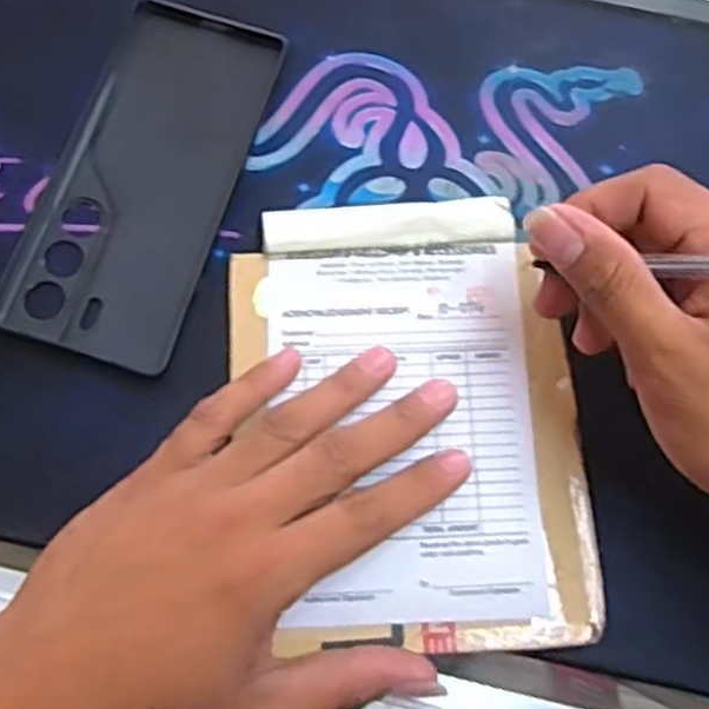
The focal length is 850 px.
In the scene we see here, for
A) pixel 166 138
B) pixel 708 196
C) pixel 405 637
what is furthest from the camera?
pixel 166 138

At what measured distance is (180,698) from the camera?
0.293m

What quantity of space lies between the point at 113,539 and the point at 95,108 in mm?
186

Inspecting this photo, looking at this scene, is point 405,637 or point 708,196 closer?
point 708,196

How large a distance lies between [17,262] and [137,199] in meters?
0.056

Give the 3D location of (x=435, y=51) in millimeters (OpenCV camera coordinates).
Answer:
(38, -147, 392)

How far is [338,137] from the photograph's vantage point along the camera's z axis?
1.242 feet

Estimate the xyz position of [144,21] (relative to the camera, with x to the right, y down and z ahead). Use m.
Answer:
(-0.099, -0.157, 0.381)

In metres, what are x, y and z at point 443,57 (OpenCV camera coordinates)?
(0.042, -0.143, 0.392)

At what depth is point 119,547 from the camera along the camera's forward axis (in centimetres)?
30.6

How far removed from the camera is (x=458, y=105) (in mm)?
386

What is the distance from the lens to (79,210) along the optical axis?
365 millimetres

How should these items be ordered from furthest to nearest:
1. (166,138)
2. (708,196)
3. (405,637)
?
(166,138)
(405,637)
(708,196)

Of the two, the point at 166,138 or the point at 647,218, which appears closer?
the point at 647,218

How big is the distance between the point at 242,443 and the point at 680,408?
0.152m

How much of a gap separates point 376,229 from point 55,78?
16.2 cm

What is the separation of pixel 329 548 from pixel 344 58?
0.720 ft

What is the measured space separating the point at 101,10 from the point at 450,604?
0.301 m

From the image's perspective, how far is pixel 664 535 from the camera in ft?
1.116

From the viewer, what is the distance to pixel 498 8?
1.309 feet

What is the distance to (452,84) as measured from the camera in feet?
1.272

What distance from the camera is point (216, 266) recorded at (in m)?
0.361

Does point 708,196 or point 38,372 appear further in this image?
point 38,372
